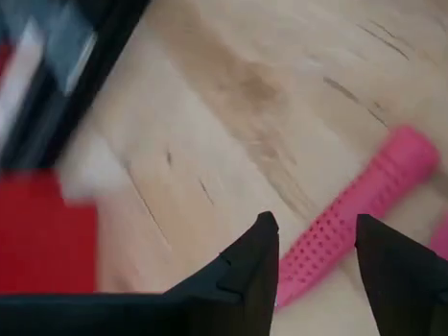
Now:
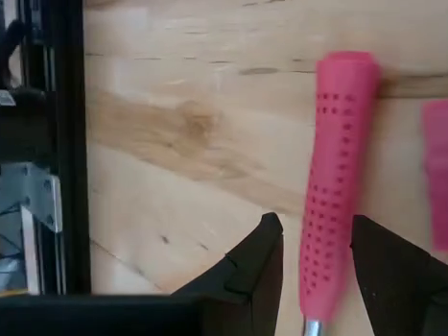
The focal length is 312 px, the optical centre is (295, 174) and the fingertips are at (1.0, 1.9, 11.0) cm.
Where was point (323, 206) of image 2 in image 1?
[333, 232]
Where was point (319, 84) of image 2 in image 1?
[387, 146]
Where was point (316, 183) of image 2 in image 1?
[338, 212]
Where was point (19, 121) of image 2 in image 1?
out of view
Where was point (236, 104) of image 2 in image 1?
[304, 98]
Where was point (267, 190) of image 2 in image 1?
[288, 182]
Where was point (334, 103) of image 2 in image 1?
[390, 167]
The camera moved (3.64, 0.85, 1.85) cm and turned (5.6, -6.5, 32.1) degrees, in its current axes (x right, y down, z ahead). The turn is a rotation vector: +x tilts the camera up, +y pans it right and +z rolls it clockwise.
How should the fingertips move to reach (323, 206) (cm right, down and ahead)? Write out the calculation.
Match in image 1: (333, 232)
Lens distortion: small
With the camera's turn undone = (333, 232) rotated by (-5.6, 6.5, -32.1) degrees = (404, 224)
Parallax in x = 404 − 323 = 81 px
Pixels from centre = 404 − 295 = 109 px
Depth = (focal length × move right − pixels from centre × move ahead) ÷ parallax = (312 × 3.64 − 109 × 1.85) ÷ 81 = (1135.68 − 201.65) ÷ 81 = 934.03 ÷ 81 = 11.5 cm
Right of the camera = (x − centre x) × depth ÷ focal length = (323 − 295) × 11.5 ÷ 312 = 1.0 cm
Down from the camera = (y − centre y) × depth ÷ focal length = (206 − 174) × 11.5 ÷ 312 = 1.2 cm
Offset = (right, down, depth) − fingertips = (1.0, 1.2, 11.5) − (1.0, 1.9, 11.0) = (0.0, -0.7, 0.5) cm
Between the fingers? maybe
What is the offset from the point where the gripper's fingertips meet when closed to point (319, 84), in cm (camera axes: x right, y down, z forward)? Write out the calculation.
Match in image 1: (387, 146)
Lens distortion: small
With the camera's turn undone = (387, 146) rotated by (-5.6, 6.5, -32.1) degrees = (402, 119)
Parallax in x = 402 − 319 = 83 px
Pixels from centre = 402 − 295 = 107 px
Depth = (focal length × move right − pixels from centre × move ahead) ÷ parallax = (312 × 3.64 − 107 × 1.85) ÷ 83 = (1135.68 − 197.95) ÷ 83 = 937.73 ÷ 83 = 11.3 cm
Right of the camera = (x − centre x) × depth ÷ focal length = (319 − 295) × 11.3 ÷ 312 = 0.9 cm
Down from the camera = (y − centre y) × depth ÷ focal length = (84 − 174) × 11.3 ÷ 312 = -3.3 cm
Offset = (right, down, depth) − fingertips = (0.9, -3.3, 11.3) − (1.0, 1.9, 11.0) = (-0.1, -5.2, 0.3) cm
Between the fingers? no
